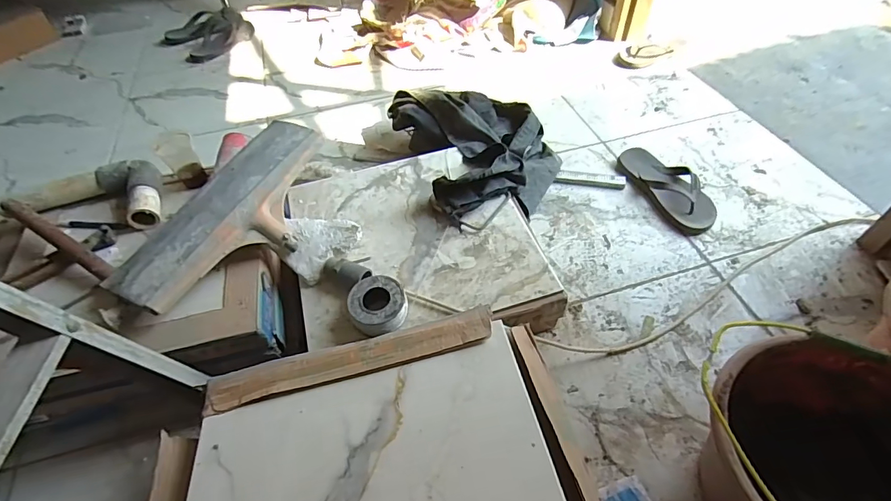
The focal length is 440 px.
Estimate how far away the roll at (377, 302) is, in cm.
66.5
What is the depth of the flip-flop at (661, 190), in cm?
97.5
